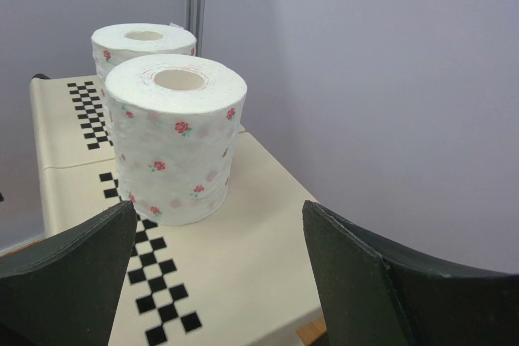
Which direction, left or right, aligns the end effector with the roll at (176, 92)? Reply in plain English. Looks like left.
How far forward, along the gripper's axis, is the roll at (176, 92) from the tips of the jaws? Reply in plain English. Around 11cm forward.
